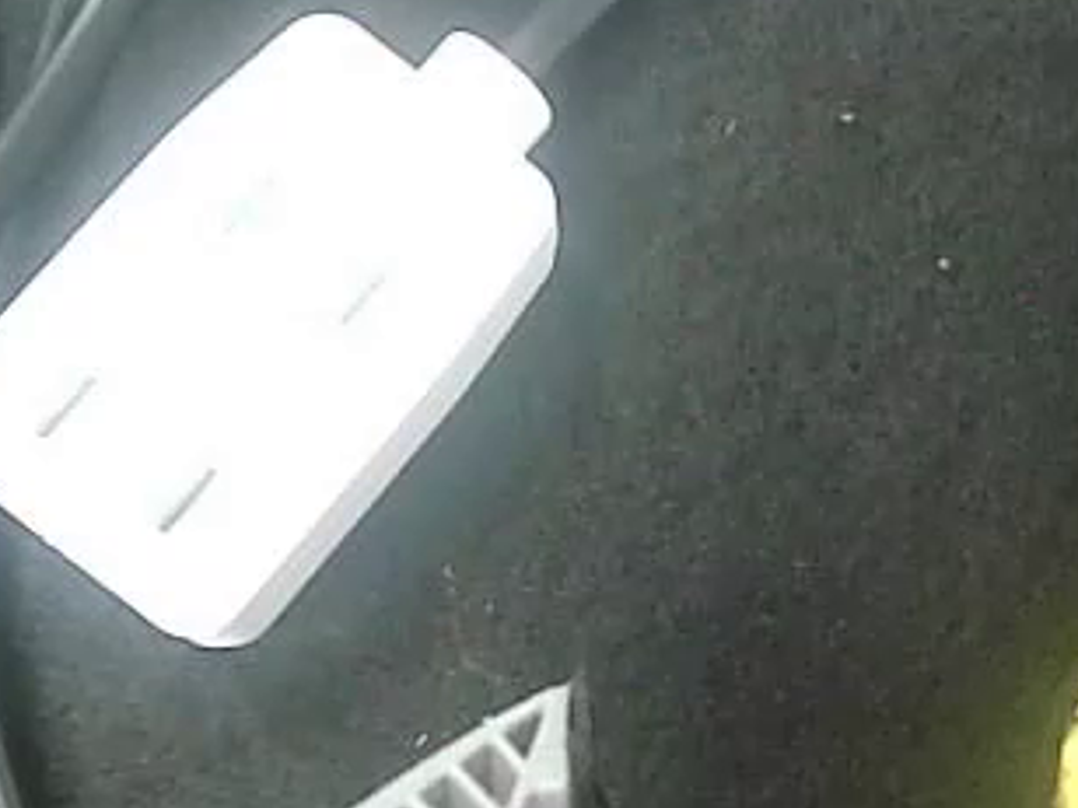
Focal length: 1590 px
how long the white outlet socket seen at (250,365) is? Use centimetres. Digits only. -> 5.7
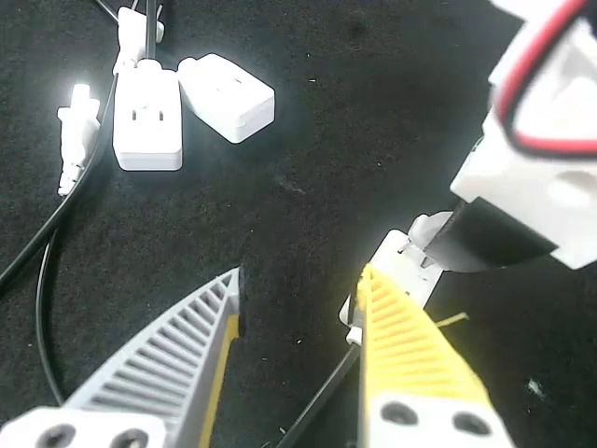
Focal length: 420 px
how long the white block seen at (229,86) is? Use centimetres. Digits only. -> 5.9
